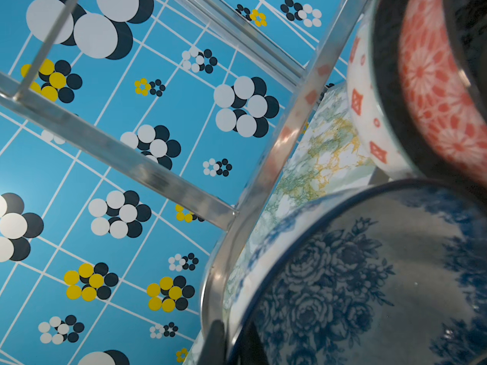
To be level with the red bowl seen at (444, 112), the gripper must still advance 1.9 centimetres.
Laterally, the red bowl lies away from the gripper tips by 6.7 centimetres right.
The TCP, moving up or down in the tool frame to center on the red bowl, needs to go 7.2 centimetres up.
